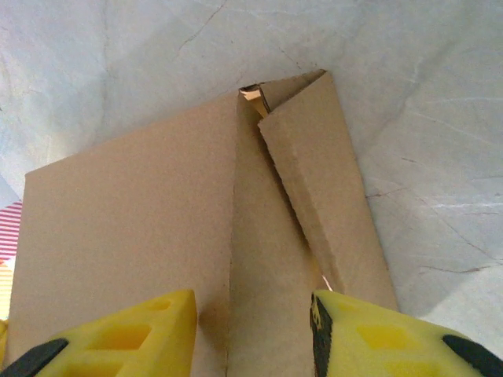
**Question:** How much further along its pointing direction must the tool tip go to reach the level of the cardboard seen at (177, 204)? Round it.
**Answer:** 4cm

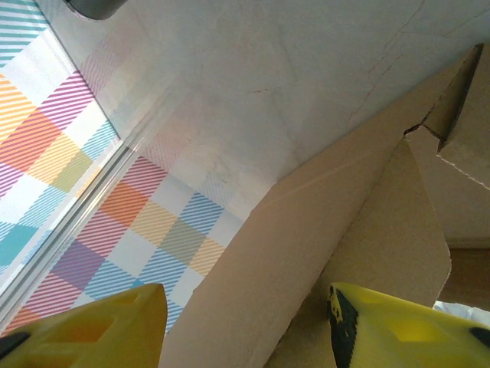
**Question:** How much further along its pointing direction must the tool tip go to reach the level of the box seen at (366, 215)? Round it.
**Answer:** 3cm

